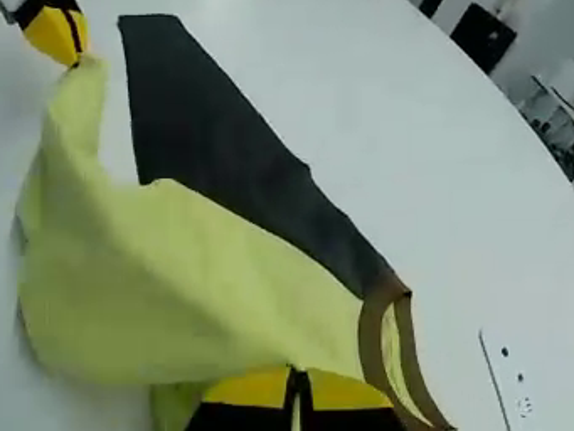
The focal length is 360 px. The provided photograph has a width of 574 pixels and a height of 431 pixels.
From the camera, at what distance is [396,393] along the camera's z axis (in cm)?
20.0

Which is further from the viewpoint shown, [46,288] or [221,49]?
[221,49]

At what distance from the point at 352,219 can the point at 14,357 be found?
10.92 inches

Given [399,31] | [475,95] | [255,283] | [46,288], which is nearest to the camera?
[46,288]

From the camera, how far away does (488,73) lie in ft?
6.543

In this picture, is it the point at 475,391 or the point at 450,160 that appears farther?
the point at 450,160

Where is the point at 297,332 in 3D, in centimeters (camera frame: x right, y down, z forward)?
(0.6, 7.0, 20.6)

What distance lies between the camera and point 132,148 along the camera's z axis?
0.260m

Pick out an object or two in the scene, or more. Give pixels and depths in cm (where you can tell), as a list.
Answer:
- template (214, 142): 29.1 cm
- collar (396, 362): 21.9 cm
- garment (172, 276)
- thin marked strip (517, 420): 23.3 cm

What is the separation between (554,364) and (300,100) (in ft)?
1.398

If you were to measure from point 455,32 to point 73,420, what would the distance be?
105.97 inches

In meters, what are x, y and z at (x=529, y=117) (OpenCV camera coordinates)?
(1.864, -0.740, 2.205)

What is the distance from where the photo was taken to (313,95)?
0.417 meters

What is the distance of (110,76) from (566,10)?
2799 mm

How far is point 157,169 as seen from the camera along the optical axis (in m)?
0.252

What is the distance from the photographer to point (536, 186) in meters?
0.524

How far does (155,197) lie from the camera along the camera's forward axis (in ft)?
0.709

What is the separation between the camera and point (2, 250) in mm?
174
